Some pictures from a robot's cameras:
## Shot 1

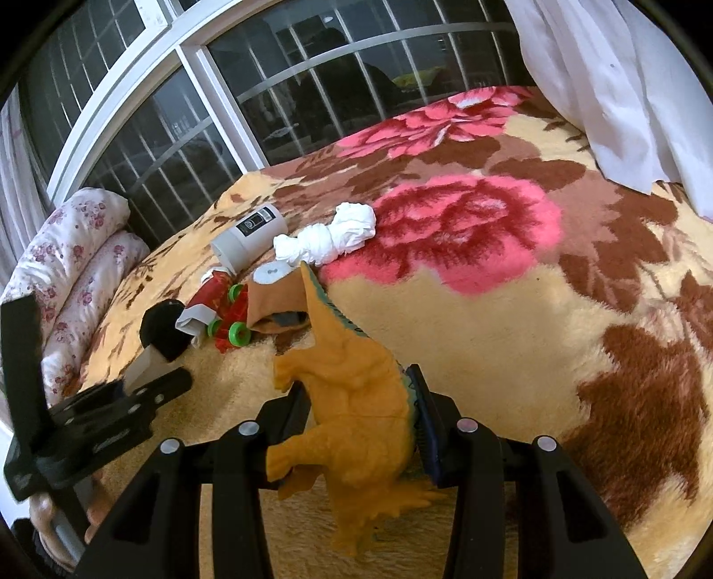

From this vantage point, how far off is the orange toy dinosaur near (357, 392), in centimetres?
9.5
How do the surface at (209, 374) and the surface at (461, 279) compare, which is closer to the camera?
surface at (461, 279)
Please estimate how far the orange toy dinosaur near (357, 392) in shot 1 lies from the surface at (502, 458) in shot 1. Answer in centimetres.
5.5
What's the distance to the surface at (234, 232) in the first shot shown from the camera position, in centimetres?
25.3
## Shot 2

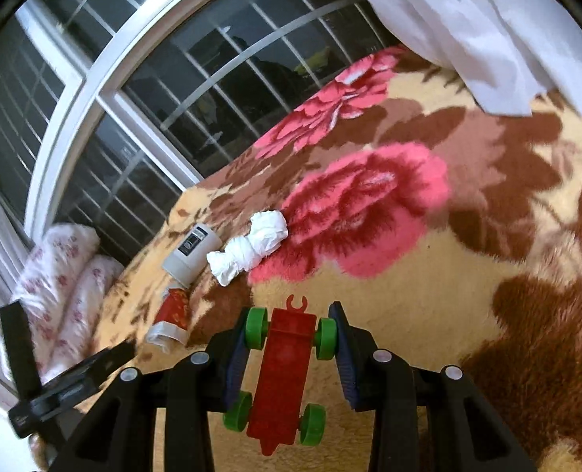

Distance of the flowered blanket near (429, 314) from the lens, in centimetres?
11.3
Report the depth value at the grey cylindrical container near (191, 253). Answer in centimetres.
28.3
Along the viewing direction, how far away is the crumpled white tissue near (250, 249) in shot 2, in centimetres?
22.7
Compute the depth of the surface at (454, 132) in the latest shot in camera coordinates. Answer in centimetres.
19.0
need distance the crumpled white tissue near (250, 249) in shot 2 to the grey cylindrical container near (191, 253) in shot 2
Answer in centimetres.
10.1
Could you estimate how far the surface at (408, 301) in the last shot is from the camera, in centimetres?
12.8
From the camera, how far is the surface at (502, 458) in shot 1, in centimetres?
6.5
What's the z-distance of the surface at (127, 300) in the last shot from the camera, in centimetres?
46.1
